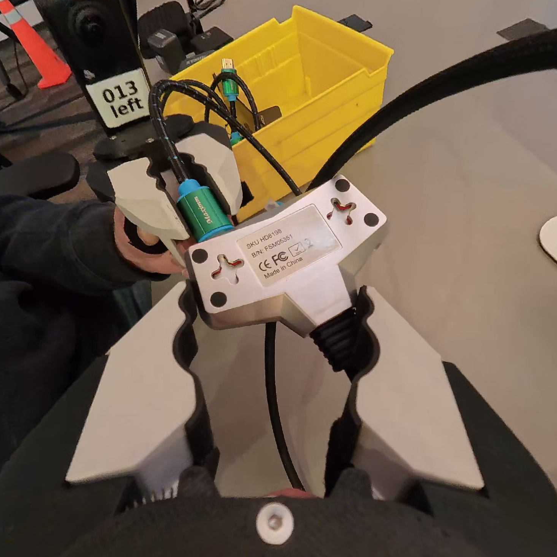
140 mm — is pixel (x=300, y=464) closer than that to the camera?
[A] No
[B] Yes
[A]
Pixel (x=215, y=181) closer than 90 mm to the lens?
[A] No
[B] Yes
[A]
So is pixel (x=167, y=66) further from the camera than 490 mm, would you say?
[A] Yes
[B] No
[A]
